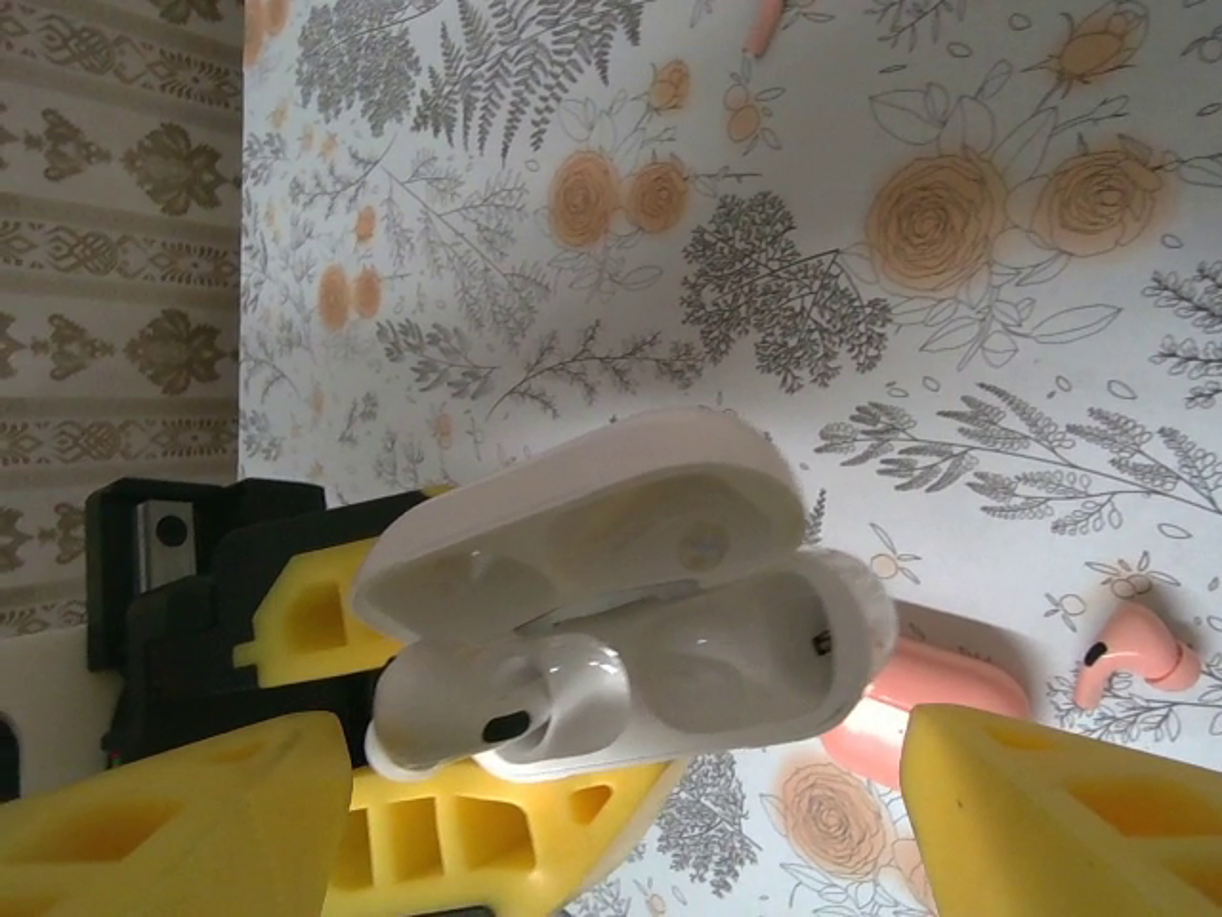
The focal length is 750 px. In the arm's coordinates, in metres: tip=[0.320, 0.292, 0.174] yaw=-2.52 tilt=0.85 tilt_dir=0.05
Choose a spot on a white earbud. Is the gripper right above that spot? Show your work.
White earbud: pixel (501, 703)
Spot straight below the gripper: (626, 742)
Offset right in the image ≈ -0.014 m
Offset up in the image ≈ 0.004 m
Image right, in the arm's axes = (cos(yaw), sin(yaw)) = (cos(-2.52), sin(-2.52)) = (-0.813, -0.582)
Image up, in the arm's axes = (-sin(yaw), cos(yaw)) = (0.582, -0.813)
Move = offset right * image right + offset up * image up = -0.014 * (-0.813, -0.582) + 0.004 * (0.582, -0.813) = (0.014, 0.005) m
Target = tip + move = (0.320, 0.292) + (0.014, 0.005) = (0.334, 0.297) m
Distance to move = sqrt(0.014^2 + 0.005^2) = 0.015 m
Lined up (within 0.02 m)? 0.015 < 0.02, so yes
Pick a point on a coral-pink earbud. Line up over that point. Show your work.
Coral-pink earbud: pixel (1127, 661)
Spot straight below the gripper: (626, 742)
Offset right in the image ≈ 0.029 m
Offset up in the image ≈ -0.018 m, after correcting for the viewing angle (in raw pixels, the point is above the landing spot)
Image right, in the arm's axes = (cos(yaw), sin(yaw)) = (cos(-2.52), sin(-2.52)) = (-0.813, -0.582)
Image up, in the arm's axes = (-sin(yaw), cos(yaw)) = (0.582, -0.813)
Move = offset right * image right + offset up * image up = 0.029 * (-0.813, -0.582) + (-0.018) * (0.582, -0.813) = (-0.034, -0.002) m
Target = tip + move = (0.320, 0.292) + (-0.034, -0.002) = (0.286, 0.290) m
Distance to move = sqrt((-0.034)^2 + (-0.002)^2) = 0.034 m
Lined up before moving (within 0.02 m)? 0.034 >= 0.02, so no
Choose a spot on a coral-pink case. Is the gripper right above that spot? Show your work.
Coral-pink case: pixel (928, 671)
Spot straight below the gripper: (626, 742)
Offset right in the image ≈ -0.018 m, after correcting for the viewing angle (in raw pixels, the point is right of the landing spot)
Offset up in the image ≈ -0.028 m, after correcting for the viewing angle (in raw pixels, the point is above the landing spot)
Image right, in the arm's axes = (cos(yaw), sin(yaw)) = (cos(-2.52), sin(-2.52)) = (-0.813, -0.582)
Image up, in the arm's axes = (-sin(yaw), cos(yaw)) = (0.582, -0.813)
Move = offset right * image right + offset up * image up = -0.018 * (-0.813, -0.582) + (-0.028) * (0.582, -0.813) = (-0.002, 0.033) m
Target = tip + move = (0.320, 0.292) + (-0.002, 0.033) = (0.318, 0.325) m
Distance to move = sqrt((-0.002)^2 + 0.033^2) = 0.033 m
Lined up (within 0.02 m)? 0.033 >= 0.02, so no
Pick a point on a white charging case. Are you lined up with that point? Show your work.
White charging case: pixel (650, 574)
Spot straight below the gripper: (626, 742)
Offset right in the image ≈ 0.006 m
Offset up in the image ≈ 0.023 m
Image right, in the arm's axes = (cos(yaw), sin(yaw)) = (cos(-2.52), sin(-2.52)) = (-0.813, -0.582)
Image up, in the arm's axes = (-sin(yaw), cos(yaw)) = (0.582, -0.813)
Move = offset right * image right + offset up * image up = 0.006 * (-0.813, -0.582) + 0.023 * (0.582, -0.813) = (0.009, -0.022) m
Target = tip + move = (0.320, 0.292) + (0.009, -0.022) = (0.329, 0.270) m
Distance to move = sqrt(0.009^2 + (-0.022)^2) = 0.024 m
Lined up (within 0.02 m)? 0.024 >= 0.02, so no
